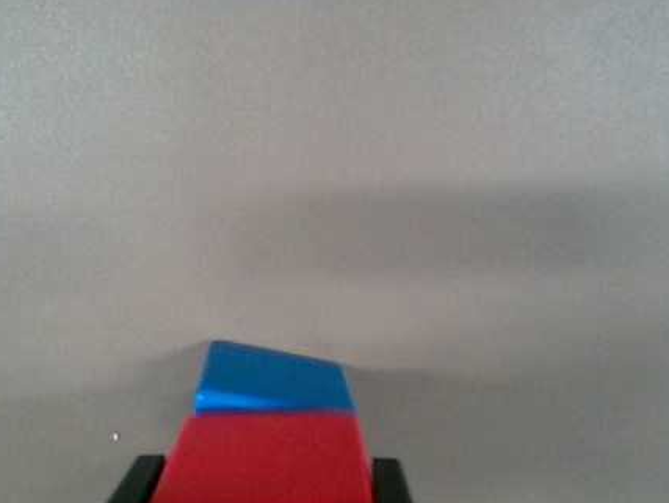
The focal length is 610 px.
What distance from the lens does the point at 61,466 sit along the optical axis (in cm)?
21.9

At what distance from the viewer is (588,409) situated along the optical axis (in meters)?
0.24

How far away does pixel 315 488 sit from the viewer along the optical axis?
0.14 metres

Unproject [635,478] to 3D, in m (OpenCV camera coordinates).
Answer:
(0.120, 0.091, 0.243)

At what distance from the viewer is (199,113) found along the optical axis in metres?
0.20

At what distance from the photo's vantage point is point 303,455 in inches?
5.95

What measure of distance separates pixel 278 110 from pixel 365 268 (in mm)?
63

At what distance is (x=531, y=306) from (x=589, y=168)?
5.3 cm

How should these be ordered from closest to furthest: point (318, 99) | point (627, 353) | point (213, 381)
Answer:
point (213, 381)
point (318, 99)
point (627, 353)

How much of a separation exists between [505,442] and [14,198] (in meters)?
0.20

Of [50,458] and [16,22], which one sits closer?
[16,22]

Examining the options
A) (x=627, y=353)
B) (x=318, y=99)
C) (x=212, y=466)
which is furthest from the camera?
(x=627, y=353)

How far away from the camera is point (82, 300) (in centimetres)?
21.0

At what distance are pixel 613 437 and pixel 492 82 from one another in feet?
0.48

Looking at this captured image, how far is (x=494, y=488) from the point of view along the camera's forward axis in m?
0.24

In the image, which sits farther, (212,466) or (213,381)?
(213,381)

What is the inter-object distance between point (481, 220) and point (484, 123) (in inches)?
1.33

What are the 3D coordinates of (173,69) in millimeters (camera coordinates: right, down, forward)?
(-54, -60, 201)

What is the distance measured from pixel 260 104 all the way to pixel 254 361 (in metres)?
0.09

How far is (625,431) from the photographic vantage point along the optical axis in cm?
23.9

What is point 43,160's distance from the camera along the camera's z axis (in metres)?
0.20

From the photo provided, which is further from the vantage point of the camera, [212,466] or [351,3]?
[351,3]

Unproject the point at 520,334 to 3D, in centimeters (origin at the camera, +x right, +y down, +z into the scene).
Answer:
(6.9, 3.1, 22.8)
